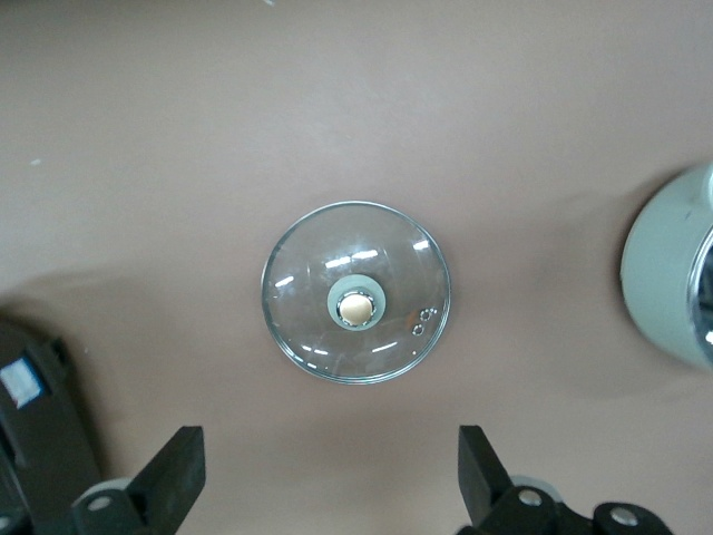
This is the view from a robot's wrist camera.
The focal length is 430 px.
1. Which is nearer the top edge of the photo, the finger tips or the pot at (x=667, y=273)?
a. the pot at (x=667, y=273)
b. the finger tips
a
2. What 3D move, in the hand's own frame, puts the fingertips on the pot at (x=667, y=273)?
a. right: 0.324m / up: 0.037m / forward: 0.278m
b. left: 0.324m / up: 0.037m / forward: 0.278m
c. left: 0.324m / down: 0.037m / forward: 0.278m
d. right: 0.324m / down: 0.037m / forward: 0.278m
a
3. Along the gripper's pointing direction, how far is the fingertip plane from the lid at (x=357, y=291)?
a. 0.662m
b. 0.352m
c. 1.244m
b
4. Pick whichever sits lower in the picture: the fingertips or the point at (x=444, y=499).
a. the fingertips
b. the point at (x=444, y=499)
b
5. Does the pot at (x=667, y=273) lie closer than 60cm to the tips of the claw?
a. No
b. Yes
b
